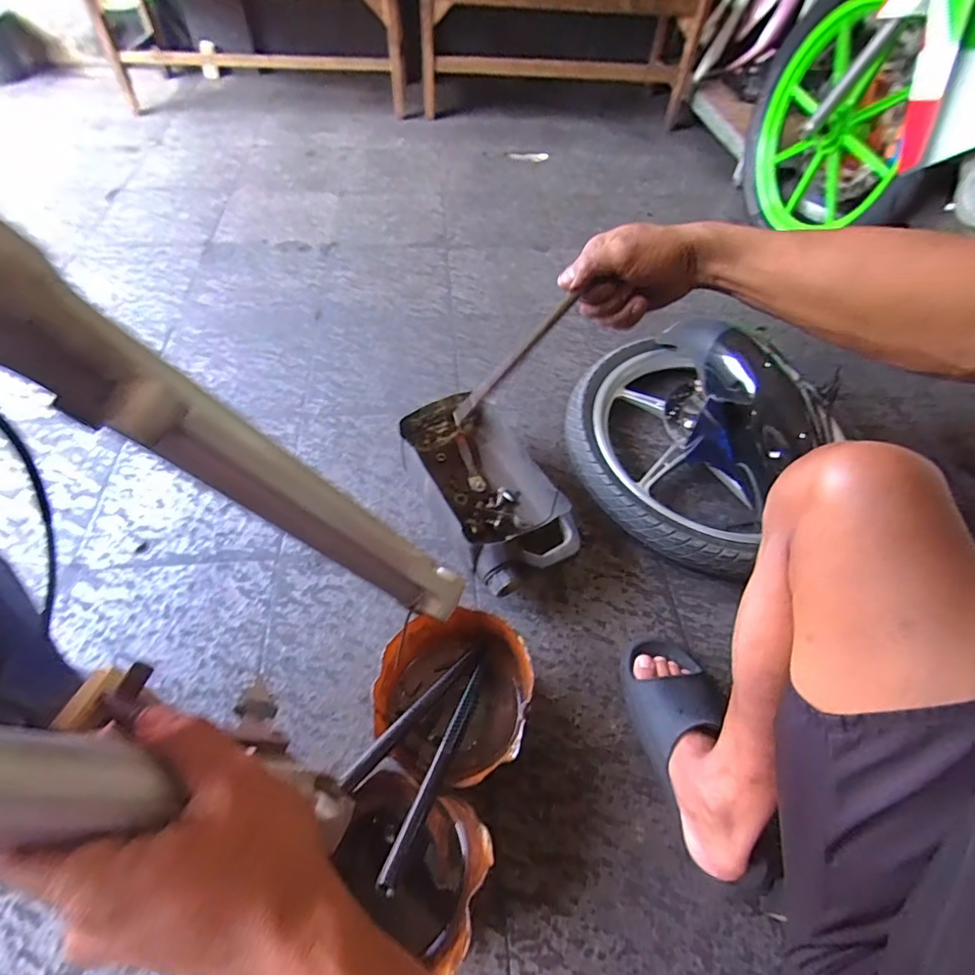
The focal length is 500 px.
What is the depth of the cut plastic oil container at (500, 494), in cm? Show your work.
Opposite edges: (432, 402), (544, 569)
Actual size: about 32.2 cm
Size in pixels = sqrt((544 - 432)^2 + (569 - 402)^2) = 201 px
Distance = focal length * actual size / size in pixels = 500 * 32.2 / 201 = 80.1 cm
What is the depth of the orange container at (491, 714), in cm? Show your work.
Opposite edges: (459, 607), (459, 789)
Actual size: about 22.8 cm
Size in pixels = 789 - 607 = 182 px
Distance = focal length * actual size / size in pixels = 500 * 22.8 / 182 = 62.6 cm
